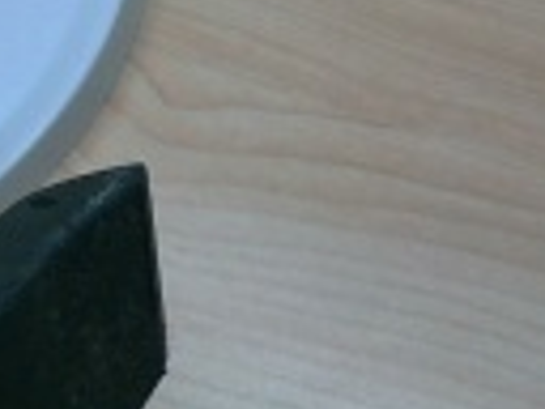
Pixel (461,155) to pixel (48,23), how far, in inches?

4.6 inches

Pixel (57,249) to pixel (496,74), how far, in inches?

7.1 inches

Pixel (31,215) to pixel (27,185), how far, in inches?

6.6 inches

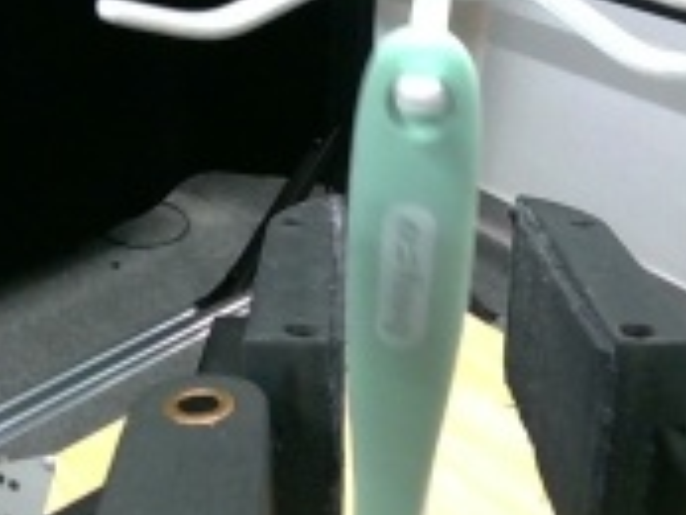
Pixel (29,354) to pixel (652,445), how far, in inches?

64.1 inches

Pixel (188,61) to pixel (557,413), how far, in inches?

64.4 inches

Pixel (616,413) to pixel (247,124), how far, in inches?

71.8 inches

